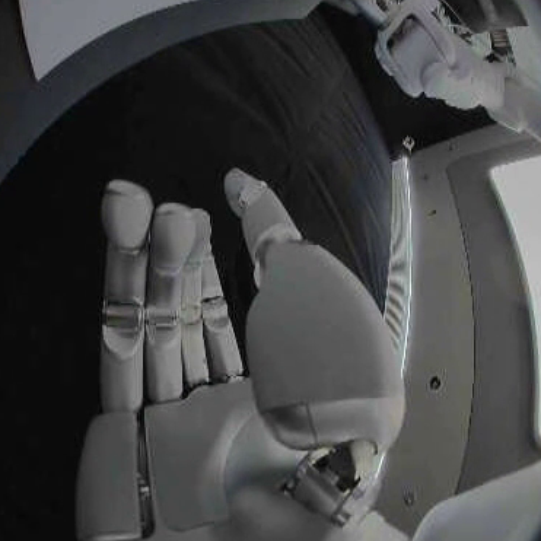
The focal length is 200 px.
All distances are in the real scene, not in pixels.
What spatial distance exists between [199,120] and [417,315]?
191.0cm

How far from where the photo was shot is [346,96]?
156.2 centimetres

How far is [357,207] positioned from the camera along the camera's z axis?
146.8 centimetres

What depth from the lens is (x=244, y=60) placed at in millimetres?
750

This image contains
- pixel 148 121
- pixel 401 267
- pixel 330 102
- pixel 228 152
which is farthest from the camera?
pixel 401 267

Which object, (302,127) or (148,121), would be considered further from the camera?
(302,127)

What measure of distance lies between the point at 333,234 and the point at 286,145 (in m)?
0.518

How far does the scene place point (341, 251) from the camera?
1250mm

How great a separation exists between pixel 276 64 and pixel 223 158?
2.323 feet

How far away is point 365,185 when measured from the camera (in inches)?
64.02

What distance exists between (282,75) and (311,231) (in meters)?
0.767

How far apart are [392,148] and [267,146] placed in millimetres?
2635

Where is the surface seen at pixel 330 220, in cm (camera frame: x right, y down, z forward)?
(37.0, -24.1, 116.8)

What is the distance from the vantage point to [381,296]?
177.0 cm

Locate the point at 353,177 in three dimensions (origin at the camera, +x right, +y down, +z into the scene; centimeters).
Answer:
(68.5, -59.5, 145.7)

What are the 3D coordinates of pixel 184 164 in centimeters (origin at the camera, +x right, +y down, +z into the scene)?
(-27.4, -28.0, 55.9)

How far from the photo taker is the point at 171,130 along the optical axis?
1.709ft

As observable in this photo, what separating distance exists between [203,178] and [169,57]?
16.69 inches

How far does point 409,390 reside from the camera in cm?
123.5

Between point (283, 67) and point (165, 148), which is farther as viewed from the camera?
point (283, 67)

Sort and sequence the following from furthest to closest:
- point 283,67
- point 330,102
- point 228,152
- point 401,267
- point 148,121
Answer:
point 401,267 → point 330,102 → point 283,67 → point 228,152 → point 148,121

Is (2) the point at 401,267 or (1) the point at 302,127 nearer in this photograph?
(1) the point at 302,127

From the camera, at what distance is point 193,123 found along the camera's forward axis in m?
0.577
